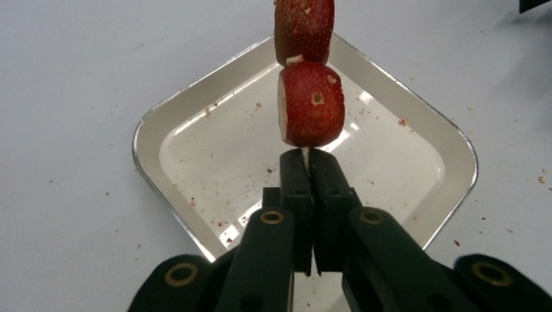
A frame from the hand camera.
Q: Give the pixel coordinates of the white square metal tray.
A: (189, 130)
